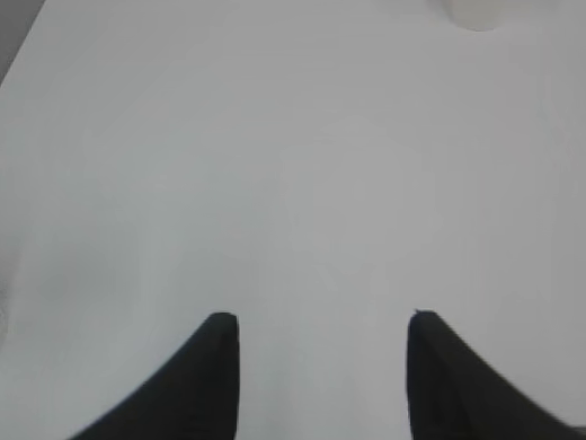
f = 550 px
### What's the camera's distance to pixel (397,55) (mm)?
approximately 534 mm

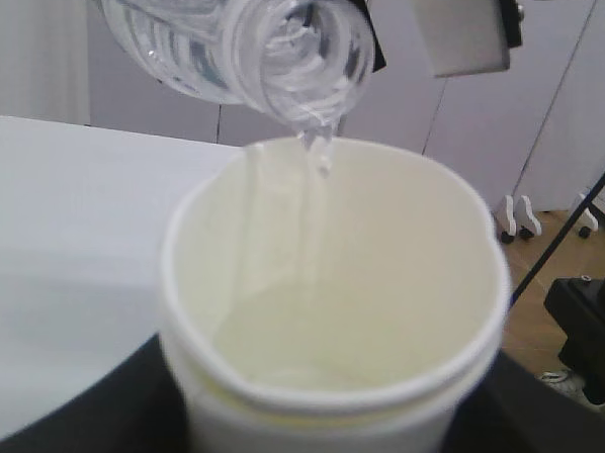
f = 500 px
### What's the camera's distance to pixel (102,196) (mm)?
approximately 367 mm

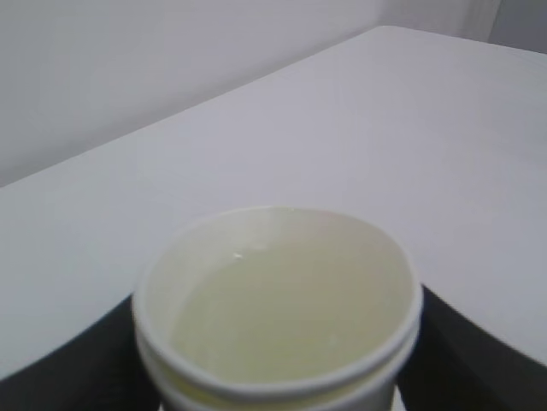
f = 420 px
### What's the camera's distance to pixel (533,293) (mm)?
approximately 222 mm

